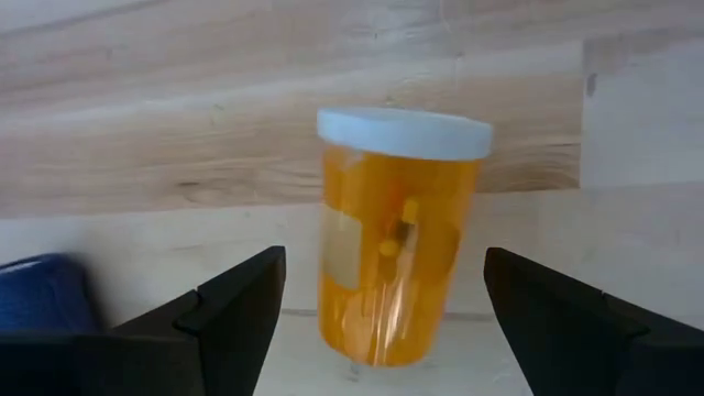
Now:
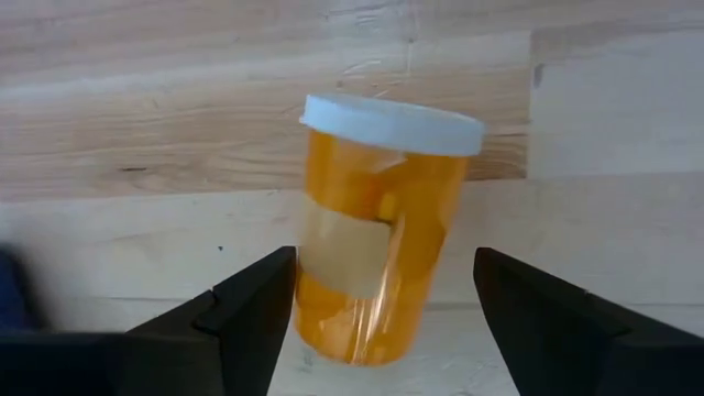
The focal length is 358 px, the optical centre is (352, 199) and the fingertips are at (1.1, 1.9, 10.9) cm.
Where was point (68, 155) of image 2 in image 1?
[130, 171]
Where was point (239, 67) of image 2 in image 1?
[289, 85]
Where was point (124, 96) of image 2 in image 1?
[182, 115]
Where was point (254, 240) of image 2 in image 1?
[303, 250]
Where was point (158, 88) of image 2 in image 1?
[214, 107]
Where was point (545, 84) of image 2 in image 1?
[598, 93]
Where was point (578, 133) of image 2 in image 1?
[634, 142]
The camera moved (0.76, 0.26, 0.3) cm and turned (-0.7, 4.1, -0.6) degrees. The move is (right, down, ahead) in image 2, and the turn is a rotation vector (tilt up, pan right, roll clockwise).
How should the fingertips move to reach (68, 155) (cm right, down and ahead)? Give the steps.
Match in image 1: (130, 171)
Lens distortion: small
Corrected for the turn = (130, 171) rotated by (0.7, -4.1, 0.6) degrees = (93, 163)
Parallax in x = 93 − 68 = 25 px
Pixels from centre = 93 − 352 = -259 px
Depth = (focal length × move right − pixels from centre × move ahead) ÷ parallax = (358 × 0.76 − (-259) × 0.3) ÷ 25 = (272.08 − (-77.7)) ÷ 25 = 349.78 ÷ 25 = 14.0 cm
Right of the camera ≈ -11.3 cm
Down from the camera ≈ -1.8 cm
Offset = (right, down, depth) − fingertips = (-11.3, -1.8, 14.0) − (1.1, 1.9, 10.9) = (-12.4, -3.7, 3.1) cm
Would the fingertips close on that exact spot? no
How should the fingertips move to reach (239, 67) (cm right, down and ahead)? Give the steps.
Match in image 1: (289, 85)
Lens distortion: small
Corrected for the turn = (289, 85) rotated by (0.7, -4.1, 0.6) degrees = (263, 78)
Parallax in x = 263 − 239 = 24 px
Pixels from centre = 263 − 352 = -89 px
Depth = (focal length × move right − pixels from centre × move ahead) ÷ parallax = (358 × 0.76 − (-89) × 0.3) ÷ 24 = (272.08 − (-26.7)) ÷ 24 = 298.78 ÷ 24 = 12.4 cm
Right of the camera = (x − centre x) × depth ÷ focal length = (239 − 352) × 12.4 ÷ 358 = -3.9 cm
Down from the camera = (y − centre y) × depth ÷ focal length = (67 − 199) × 12.4 ÷ 358 = -4.6 cm
Offset = (right, down, depth) − fingertips = (-3.9, -4.6, 12.4) − (1.1, 1.9, 10.9) = (-5.0, -6.5, 1.5) cm
Would the fingertips close on that exact spot? no
